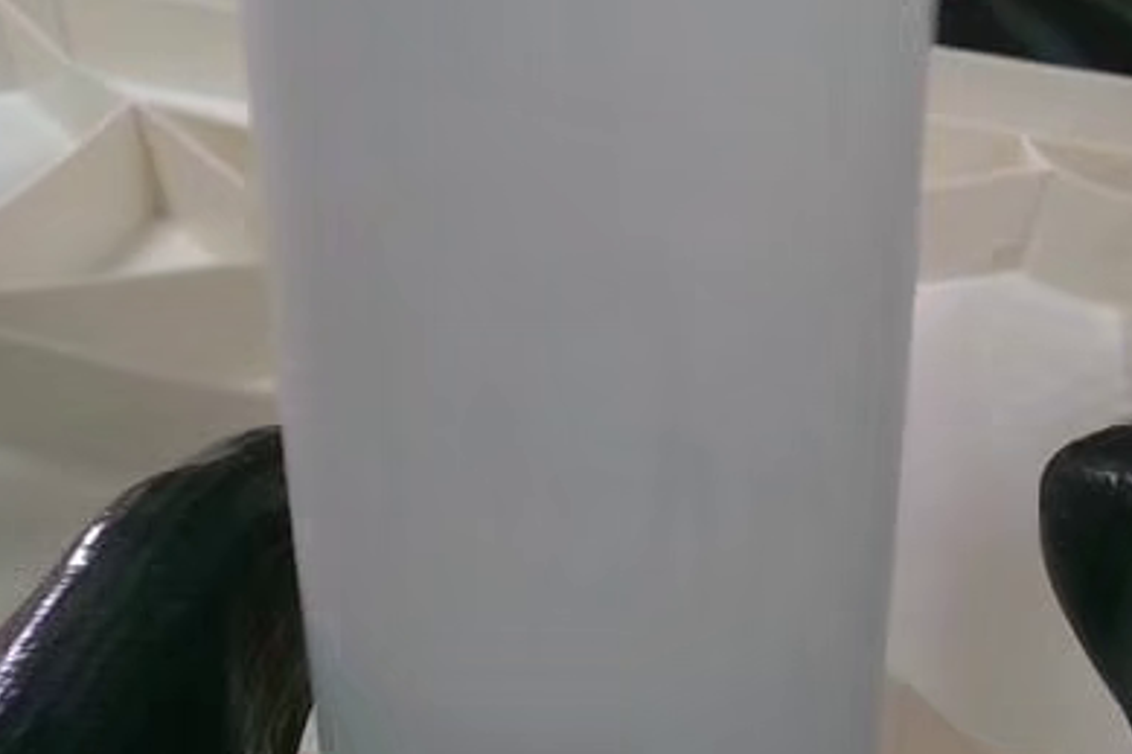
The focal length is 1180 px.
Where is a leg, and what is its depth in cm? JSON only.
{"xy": [595, 411], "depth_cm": 5.9}
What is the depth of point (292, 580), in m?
0.078
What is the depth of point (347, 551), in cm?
6.5
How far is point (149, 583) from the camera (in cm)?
6.8
